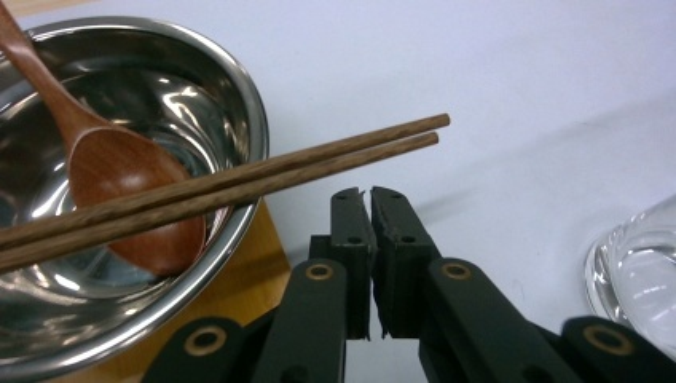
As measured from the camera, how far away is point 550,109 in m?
0.19

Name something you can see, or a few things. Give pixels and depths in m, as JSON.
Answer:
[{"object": "wooden spoon", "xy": [128, 171], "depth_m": 0.136}]

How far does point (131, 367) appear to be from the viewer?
130mm

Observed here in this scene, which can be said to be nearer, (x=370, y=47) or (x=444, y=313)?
(x=444, y=313)

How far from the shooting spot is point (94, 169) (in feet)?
0.44

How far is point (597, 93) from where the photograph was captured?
0.20 m

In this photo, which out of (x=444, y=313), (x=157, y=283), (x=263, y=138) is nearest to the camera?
(x=444, y=313)

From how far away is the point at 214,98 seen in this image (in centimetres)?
14.5

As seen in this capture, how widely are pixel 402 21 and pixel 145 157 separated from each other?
0.567 ft

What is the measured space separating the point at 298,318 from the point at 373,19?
0.692 ft

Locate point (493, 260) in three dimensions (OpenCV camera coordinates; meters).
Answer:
(0.071, 0.031, 0.155)

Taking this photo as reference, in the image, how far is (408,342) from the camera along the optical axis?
139 millimetres

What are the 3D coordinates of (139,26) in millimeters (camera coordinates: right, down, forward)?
(-82, -69, 142)

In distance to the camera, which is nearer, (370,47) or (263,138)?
(263,138)

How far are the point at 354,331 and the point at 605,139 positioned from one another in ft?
0.62

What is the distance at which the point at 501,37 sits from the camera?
0.22 metres

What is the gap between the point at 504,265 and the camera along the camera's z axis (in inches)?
6.09
